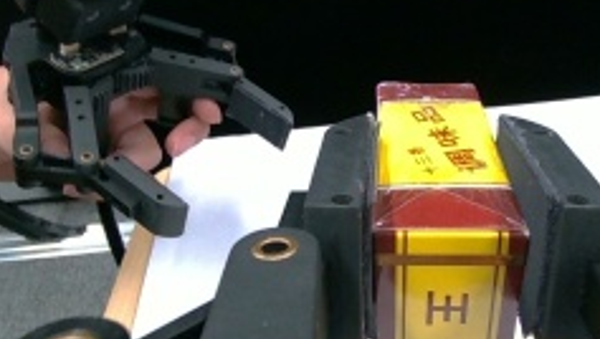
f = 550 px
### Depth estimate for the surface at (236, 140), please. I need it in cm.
Close to 45.0 cm.

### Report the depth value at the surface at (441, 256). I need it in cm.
It's 8.3 cm away.

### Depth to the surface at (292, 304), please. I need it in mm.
That's 62 mm.

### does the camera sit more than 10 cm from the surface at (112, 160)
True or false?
True.

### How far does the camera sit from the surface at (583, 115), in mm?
Around 413 mm.

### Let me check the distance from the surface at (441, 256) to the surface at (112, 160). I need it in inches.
roughly 8.1 in

